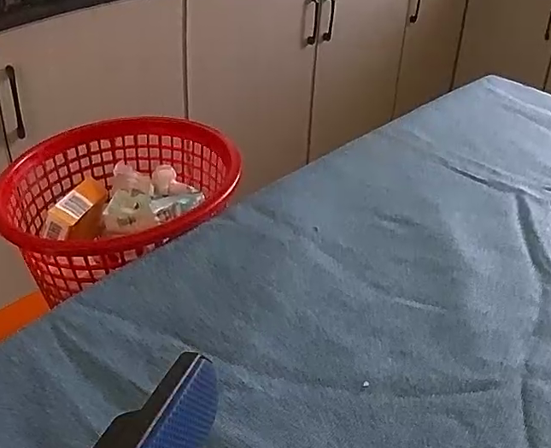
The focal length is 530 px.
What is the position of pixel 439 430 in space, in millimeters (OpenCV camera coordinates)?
(73, 99, 225)

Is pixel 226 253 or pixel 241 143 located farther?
pixel 241 143

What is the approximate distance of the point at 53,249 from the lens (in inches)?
12.60

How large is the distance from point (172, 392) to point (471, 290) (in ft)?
0.81

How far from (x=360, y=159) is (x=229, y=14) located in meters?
0.73

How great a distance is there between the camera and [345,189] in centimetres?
39.0

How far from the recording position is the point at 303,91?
4.306ft

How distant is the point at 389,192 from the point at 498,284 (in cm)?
11.8

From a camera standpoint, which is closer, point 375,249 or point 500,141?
point 375,249

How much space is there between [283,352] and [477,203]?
8.21 inches

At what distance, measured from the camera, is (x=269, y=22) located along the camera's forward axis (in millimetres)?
1120

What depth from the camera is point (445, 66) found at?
1750mm

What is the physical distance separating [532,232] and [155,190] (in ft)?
1.06

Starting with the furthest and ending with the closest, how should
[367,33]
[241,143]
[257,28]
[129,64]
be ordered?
1. [367,33]
2. [241,143]
3. [257,28]
4. [129,64]

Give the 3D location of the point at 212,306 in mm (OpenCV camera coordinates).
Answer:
(-36, 46, 291)

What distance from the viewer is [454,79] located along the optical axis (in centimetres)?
181.6

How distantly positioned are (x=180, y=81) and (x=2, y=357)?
859mm

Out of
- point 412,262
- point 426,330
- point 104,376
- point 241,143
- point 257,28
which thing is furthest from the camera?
point 241,143

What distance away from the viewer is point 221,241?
335mm

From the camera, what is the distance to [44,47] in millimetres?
791

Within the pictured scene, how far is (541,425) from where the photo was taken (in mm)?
221

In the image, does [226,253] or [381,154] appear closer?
[226,253]

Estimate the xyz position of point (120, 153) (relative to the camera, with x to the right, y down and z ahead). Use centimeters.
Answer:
(-15.2, -6.6, 49.0)
